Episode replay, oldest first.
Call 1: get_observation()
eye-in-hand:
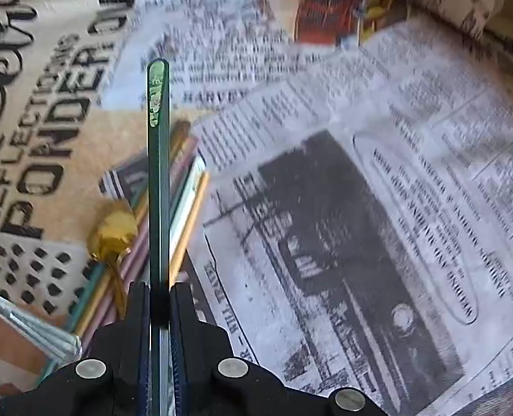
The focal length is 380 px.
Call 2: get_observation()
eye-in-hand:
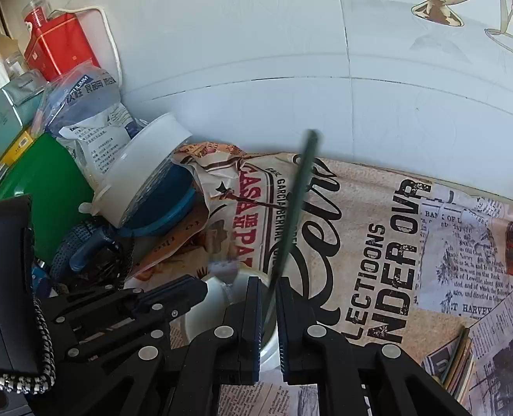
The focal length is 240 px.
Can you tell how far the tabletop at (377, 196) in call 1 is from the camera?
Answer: Estimated at 218 mm.
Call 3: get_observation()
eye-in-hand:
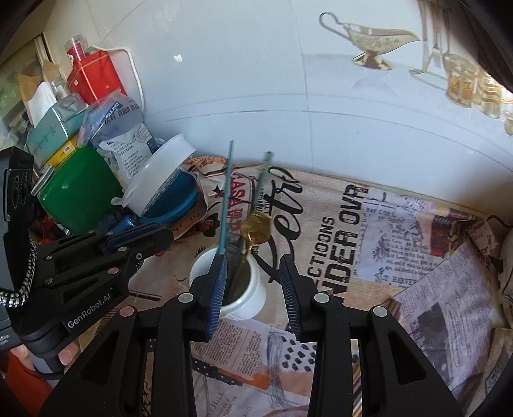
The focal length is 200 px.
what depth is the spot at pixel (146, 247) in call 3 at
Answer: 130 mm.
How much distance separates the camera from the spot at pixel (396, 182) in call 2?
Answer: Depth: 262 mm.
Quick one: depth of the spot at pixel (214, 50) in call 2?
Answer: The camera is 263 mm from the spot at pixel (214, 50) in call 2.
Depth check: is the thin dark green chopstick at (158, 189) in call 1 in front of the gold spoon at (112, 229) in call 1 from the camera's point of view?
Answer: Yes.
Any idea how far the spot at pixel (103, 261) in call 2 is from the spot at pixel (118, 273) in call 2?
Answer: Close to 31 mm.
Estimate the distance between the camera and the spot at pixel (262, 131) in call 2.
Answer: 345 mm.
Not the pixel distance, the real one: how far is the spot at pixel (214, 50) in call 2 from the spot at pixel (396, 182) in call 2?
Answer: roughly 287 mm
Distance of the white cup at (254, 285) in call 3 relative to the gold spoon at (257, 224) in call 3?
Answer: Straight line: 70 mm.
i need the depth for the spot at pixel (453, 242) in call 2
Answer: About 241 mm.
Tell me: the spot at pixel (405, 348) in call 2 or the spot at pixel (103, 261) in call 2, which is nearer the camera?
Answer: The nearer one is the spot at pixel (405, 348) in call 2.
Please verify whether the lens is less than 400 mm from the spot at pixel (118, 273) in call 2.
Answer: Yes.
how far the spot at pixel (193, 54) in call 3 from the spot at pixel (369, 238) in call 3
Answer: 443 mm or so.
